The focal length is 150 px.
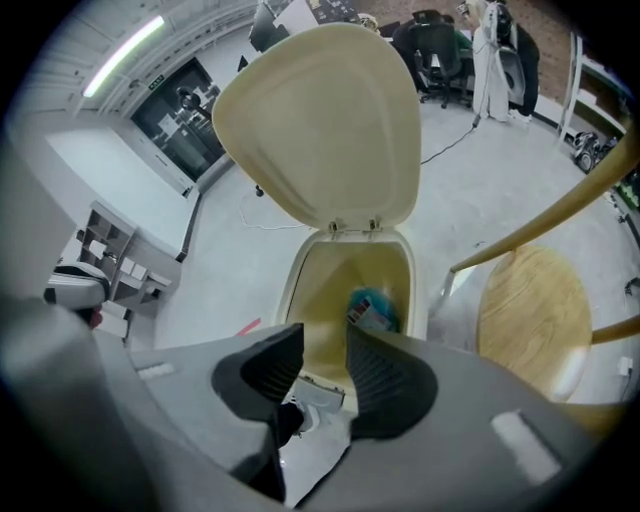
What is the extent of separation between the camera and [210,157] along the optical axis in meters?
2.820

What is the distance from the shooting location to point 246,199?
4.882 ft

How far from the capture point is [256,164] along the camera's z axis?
14.7 centimetres

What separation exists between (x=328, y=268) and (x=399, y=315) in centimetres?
30.1

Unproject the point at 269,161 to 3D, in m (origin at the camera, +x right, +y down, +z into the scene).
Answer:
(-0.055, -0.101, 0.141)

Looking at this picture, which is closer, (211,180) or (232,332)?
(232,332)

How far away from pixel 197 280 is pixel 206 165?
3438mm

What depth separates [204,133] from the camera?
2.390 metres

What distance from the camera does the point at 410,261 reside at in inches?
7.48

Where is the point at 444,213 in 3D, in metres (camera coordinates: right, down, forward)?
(0.579, -0.196, 0.565)

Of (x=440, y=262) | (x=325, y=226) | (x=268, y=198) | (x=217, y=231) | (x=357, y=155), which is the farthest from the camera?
(x=217, y=231)

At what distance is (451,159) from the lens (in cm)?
67.1

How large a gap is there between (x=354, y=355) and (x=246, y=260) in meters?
1.029

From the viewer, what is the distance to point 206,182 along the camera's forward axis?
2.894 meters

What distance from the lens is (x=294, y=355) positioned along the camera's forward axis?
0.287ft

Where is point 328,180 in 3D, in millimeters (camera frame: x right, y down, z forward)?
(9, -84, 157)

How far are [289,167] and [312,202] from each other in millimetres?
65

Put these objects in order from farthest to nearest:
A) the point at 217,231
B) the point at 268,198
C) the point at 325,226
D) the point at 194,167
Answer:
the point at 194,167 > the point at 217,231 > the point at 268,198 > the point at 325,226

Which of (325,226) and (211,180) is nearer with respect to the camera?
(325,226)

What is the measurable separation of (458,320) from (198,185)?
4.683m

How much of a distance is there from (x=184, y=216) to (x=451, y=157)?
333.9 cm

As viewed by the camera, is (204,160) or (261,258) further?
(204,160)

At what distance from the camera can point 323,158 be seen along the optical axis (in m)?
0.129
